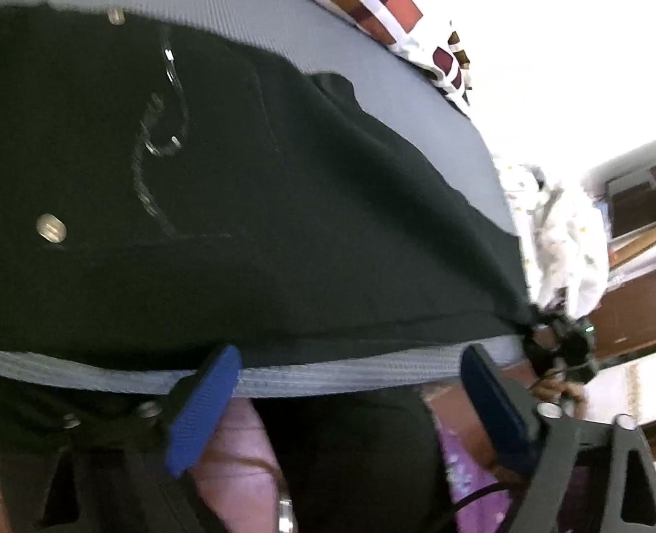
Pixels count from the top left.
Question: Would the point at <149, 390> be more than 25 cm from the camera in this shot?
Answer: no

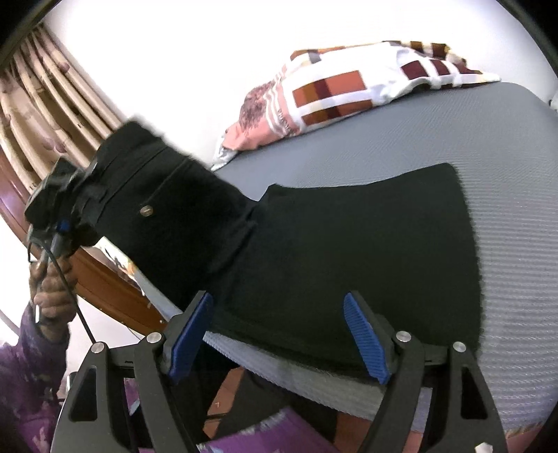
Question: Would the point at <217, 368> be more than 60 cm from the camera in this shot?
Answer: no

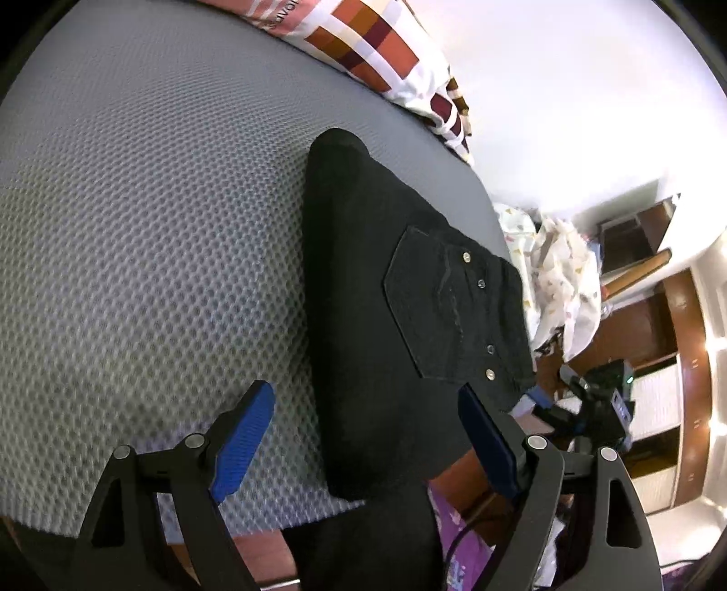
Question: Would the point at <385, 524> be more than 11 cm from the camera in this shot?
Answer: yes

